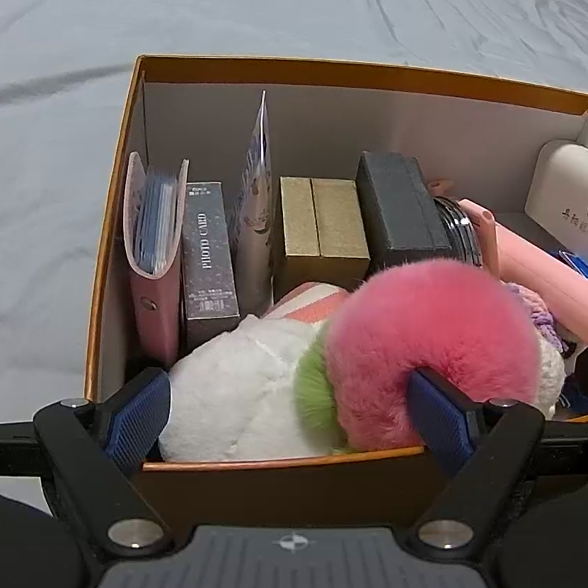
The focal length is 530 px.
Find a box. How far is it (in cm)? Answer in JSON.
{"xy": [318, 243], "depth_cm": 23.2}
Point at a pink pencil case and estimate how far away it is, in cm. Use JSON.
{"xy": [578, 303], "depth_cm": 22.0}
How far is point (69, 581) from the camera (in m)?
0.045
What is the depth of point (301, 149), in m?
0.271
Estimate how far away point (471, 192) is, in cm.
31.0
